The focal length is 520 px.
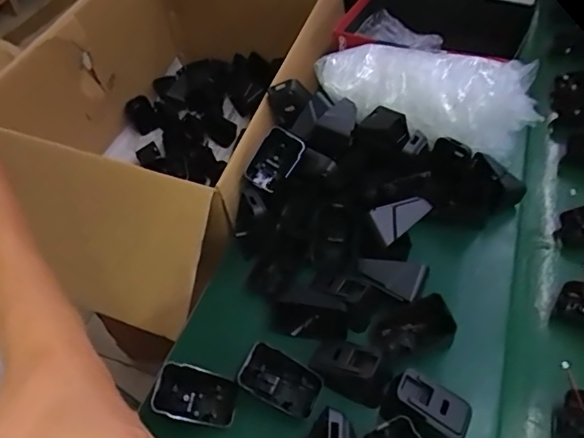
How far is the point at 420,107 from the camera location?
58.6 centimetres

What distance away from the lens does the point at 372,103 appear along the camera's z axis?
60.8 centimetres

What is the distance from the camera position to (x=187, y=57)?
106.8cm

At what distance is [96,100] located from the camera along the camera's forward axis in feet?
2.770

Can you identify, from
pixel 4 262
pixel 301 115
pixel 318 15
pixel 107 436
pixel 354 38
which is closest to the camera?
pixel 107 436

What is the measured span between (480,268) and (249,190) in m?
0.254

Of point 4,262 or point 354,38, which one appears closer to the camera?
point 4,262

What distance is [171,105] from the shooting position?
1009mm

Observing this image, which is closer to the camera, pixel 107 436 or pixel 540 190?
pixel 107 436

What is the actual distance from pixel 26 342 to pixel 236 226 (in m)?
0.355

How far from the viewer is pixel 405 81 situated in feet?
1.963

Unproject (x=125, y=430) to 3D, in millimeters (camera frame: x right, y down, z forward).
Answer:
(-72, 91, 223)

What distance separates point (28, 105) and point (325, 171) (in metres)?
0.588

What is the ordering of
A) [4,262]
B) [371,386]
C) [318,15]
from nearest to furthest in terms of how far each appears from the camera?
[4,262] → [371,386] → [318,15]

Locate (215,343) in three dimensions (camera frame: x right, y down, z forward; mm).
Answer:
(-73, 119, 494)

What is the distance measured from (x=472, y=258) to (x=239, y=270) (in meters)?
0.247

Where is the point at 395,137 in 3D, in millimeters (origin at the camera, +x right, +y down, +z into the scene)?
(114, -91, 573)

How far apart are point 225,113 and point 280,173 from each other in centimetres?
45.7

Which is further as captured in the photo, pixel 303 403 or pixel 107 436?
pixel 303 403

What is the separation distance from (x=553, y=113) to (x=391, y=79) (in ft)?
0.933

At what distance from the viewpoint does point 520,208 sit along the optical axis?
0.584 m

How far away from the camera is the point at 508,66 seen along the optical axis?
1.960 feet

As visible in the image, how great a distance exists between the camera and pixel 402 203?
51.7cm
